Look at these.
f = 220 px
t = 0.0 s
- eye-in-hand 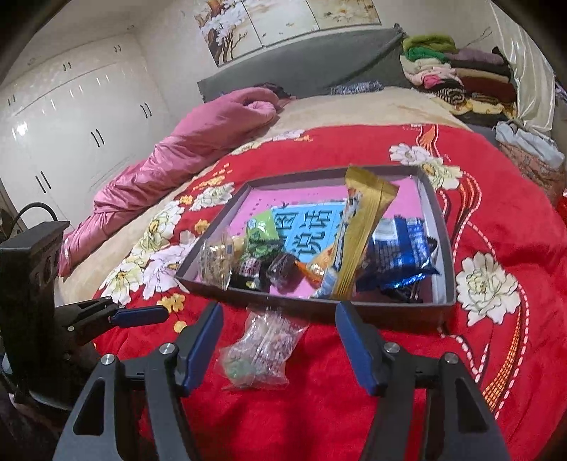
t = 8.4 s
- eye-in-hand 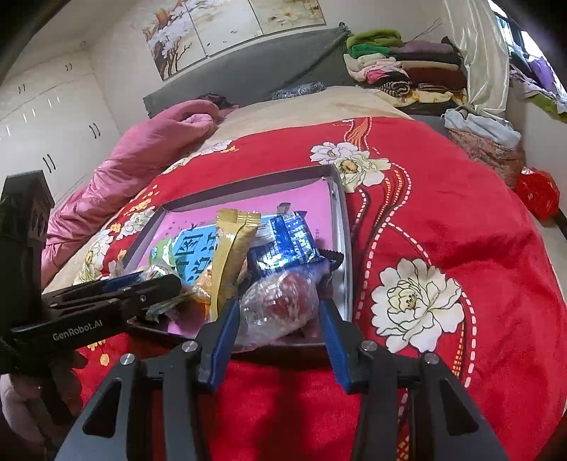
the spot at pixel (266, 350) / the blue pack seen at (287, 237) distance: 0.08 metres
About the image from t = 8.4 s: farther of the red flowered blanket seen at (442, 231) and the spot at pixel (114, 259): the spot at pixel (114, 259)
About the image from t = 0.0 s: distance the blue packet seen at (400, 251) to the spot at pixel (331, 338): 0.09 metres
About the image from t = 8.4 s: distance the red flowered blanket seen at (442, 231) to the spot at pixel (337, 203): 0.12 metres
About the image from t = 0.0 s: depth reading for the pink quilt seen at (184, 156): 0.70 metres
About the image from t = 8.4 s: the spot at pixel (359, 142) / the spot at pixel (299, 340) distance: 0.40 metres
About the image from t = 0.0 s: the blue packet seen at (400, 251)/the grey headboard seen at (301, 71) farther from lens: the grey headboard
